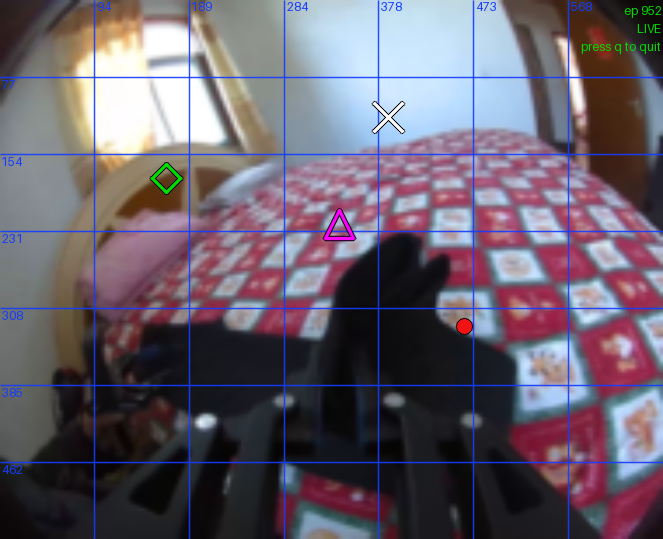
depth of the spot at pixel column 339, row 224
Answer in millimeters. 622
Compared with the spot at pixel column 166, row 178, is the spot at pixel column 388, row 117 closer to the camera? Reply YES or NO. NO
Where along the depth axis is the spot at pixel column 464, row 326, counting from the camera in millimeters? 269
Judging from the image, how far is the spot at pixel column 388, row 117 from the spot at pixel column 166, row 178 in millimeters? 1881
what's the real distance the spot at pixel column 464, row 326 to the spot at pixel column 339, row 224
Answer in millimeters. 428
